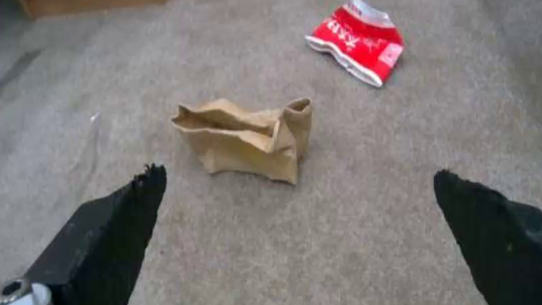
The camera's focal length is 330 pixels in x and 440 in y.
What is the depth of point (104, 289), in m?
0.085
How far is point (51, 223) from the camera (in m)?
0.456
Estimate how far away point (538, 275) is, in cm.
7.8
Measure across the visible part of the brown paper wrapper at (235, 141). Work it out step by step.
Physical span: about 16.2 cm
Edge pixels: (186, 141), (308, 141)
Apparent span = 308 - 186 = 122 px
